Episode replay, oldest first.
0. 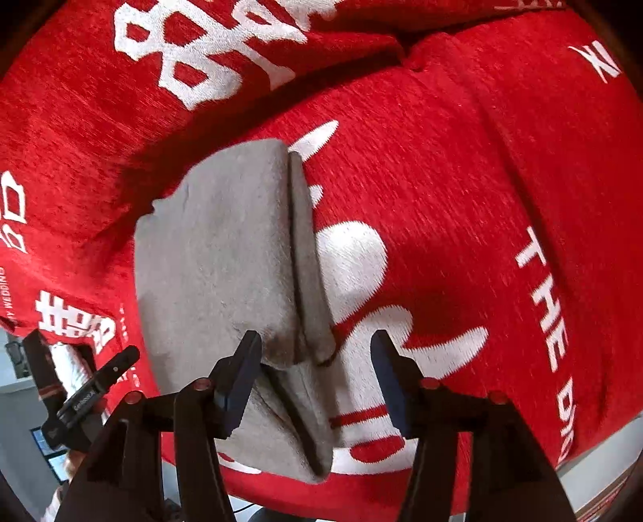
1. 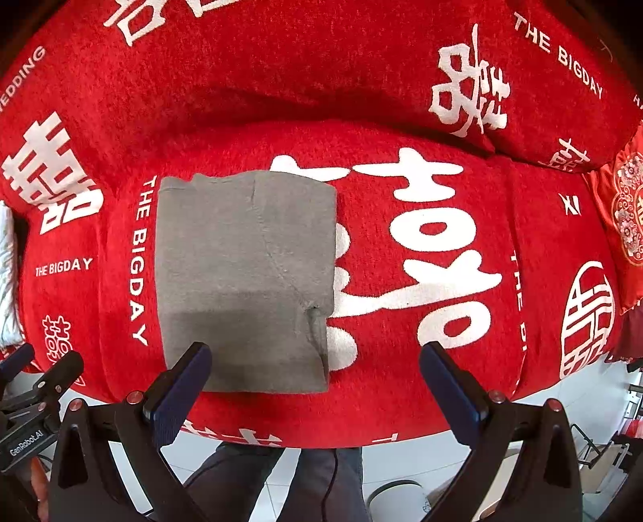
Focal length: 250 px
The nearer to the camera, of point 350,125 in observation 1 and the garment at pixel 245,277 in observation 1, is the garment at pixel 245,277 in observation 1.
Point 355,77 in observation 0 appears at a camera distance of 6.6 in.
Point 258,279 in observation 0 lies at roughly 6.1 in from the camera.
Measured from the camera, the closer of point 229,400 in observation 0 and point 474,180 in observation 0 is point 229,400 in observation 0.
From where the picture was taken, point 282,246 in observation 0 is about 6.2 in away.
